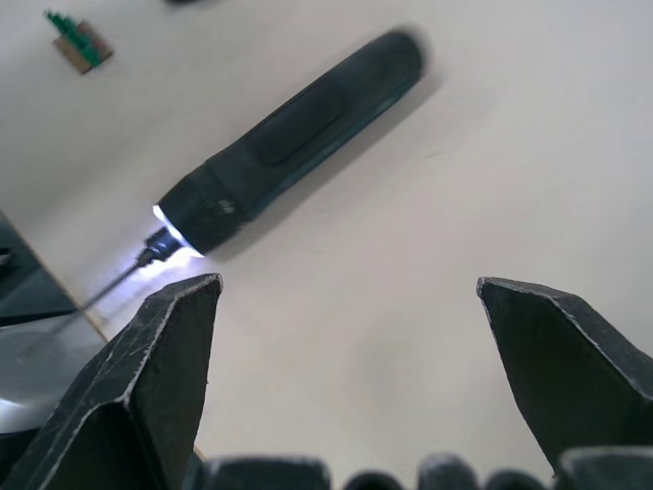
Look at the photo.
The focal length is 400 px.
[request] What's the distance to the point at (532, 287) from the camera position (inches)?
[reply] 3.4 in or so.
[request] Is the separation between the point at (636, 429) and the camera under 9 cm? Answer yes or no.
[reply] yes
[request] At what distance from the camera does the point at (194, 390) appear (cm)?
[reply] The point at (194, 390) sits about 7.6 cm away.
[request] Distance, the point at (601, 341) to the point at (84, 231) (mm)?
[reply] It's about 221 mm.
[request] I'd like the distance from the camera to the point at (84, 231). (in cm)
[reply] About 20.5 cm.
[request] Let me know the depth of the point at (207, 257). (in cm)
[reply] About 19.2 cm.
